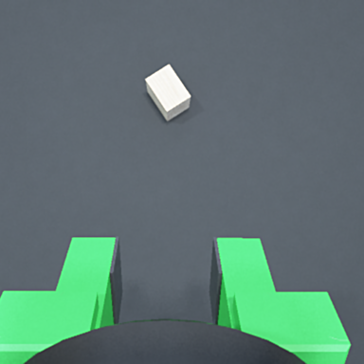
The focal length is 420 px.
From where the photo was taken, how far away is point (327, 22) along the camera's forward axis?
354mm

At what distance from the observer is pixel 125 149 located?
1.108ft

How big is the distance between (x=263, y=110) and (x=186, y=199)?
9.6 cm

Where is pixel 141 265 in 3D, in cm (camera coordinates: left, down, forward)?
(3.1, 6.5, 32.7)

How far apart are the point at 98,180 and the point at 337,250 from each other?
19.5 cm

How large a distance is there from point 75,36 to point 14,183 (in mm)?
130

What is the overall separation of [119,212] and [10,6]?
196mm

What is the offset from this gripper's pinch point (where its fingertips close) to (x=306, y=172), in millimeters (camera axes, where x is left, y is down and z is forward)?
(-104, -35, 199)

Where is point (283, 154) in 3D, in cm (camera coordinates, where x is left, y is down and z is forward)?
(-8.1, -2.2, 34.1)

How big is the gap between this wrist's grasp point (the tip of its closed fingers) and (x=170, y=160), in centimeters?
20.2

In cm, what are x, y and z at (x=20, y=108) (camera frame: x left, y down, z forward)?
(13.1, -5.9, 33.9)

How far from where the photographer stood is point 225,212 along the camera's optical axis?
33.4cm

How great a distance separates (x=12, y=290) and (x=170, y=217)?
13.4cm

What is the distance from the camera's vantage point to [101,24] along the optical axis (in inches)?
13.74

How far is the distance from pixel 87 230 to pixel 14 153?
0.086m

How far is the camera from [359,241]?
0.334 metres

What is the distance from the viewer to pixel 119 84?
344 millimetres

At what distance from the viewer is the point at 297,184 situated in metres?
0.338

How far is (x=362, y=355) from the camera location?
1.063 feet

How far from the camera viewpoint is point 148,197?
1.094 feet
